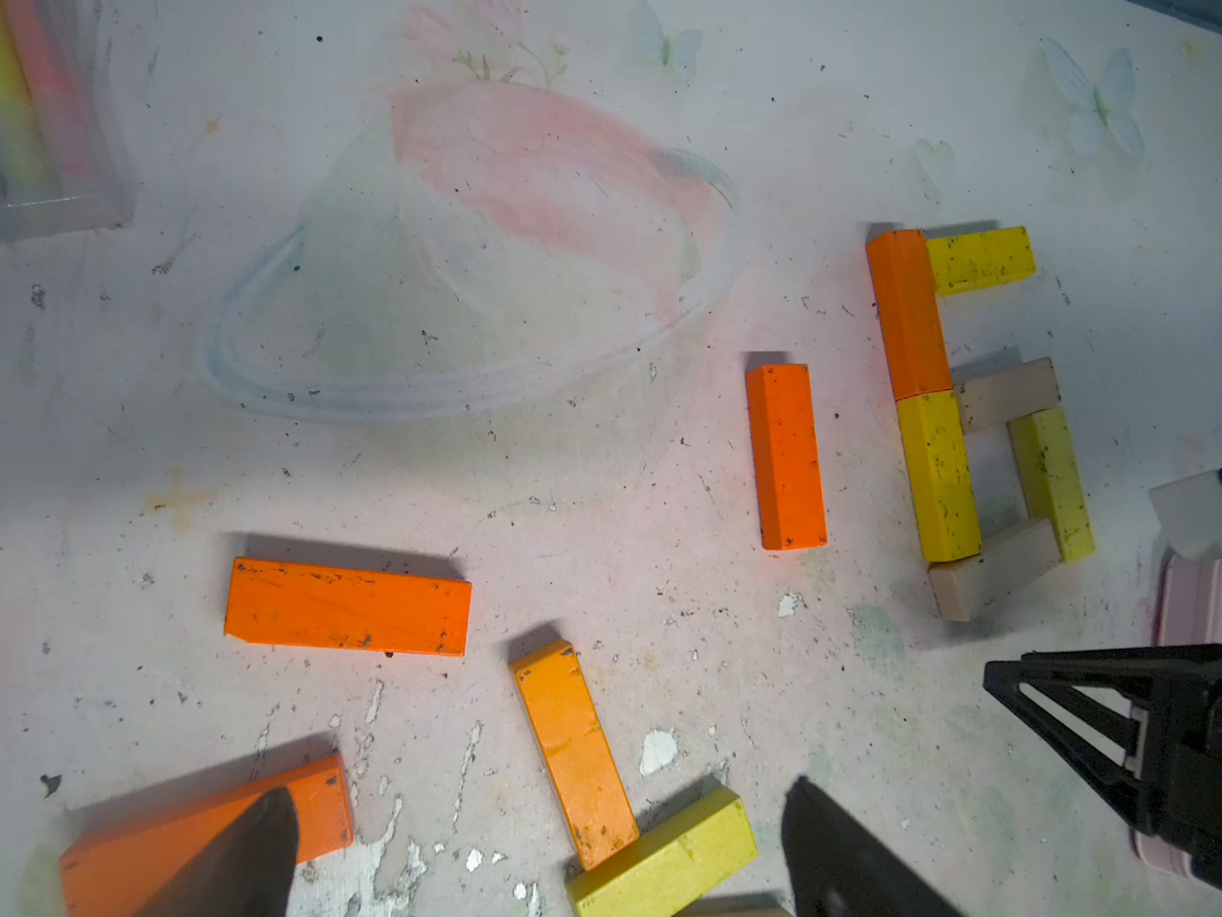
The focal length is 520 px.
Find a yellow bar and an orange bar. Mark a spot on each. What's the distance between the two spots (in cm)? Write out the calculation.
Yellow bar: pixel (1037, 434), depth: about 32.1 cm
Orange bar: pixel (547, 673), depth: about 22.3 cm
Gap across the image: about 32.2 cm
Depth gap = 32.1 - 22.3 = 9.8 cm
Straight-line distance = sqrt(gap across the image^2 + depth gap^2) = sqrt(32.2^2 + 9.8^2) = 33.7 cm
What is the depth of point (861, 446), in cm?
29.6
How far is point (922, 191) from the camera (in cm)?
32.3
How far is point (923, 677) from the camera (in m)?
0.30
